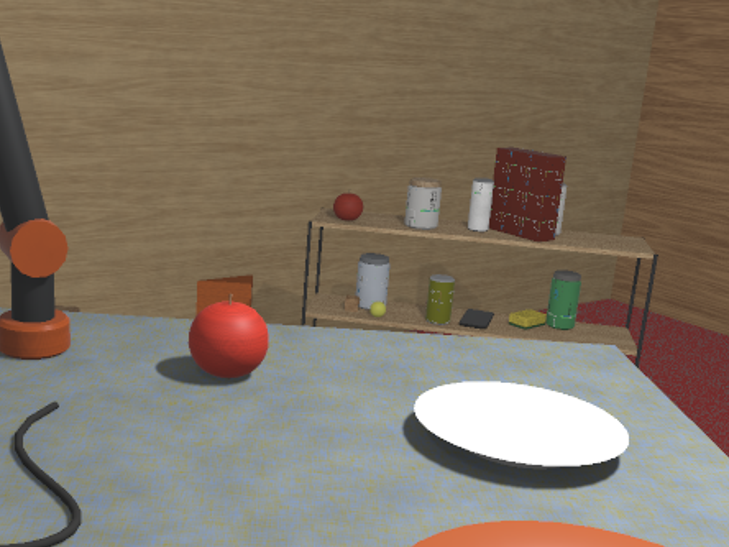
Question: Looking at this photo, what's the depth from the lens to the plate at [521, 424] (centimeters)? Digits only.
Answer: 85.2

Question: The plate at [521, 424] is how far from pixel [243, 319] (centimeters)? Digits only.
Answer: 26.9

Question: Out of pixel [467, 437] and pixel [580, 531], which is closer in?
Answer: pixel [580, 531]

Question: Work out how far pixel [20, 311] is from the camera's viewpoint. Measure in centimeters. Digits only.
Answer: 90.2

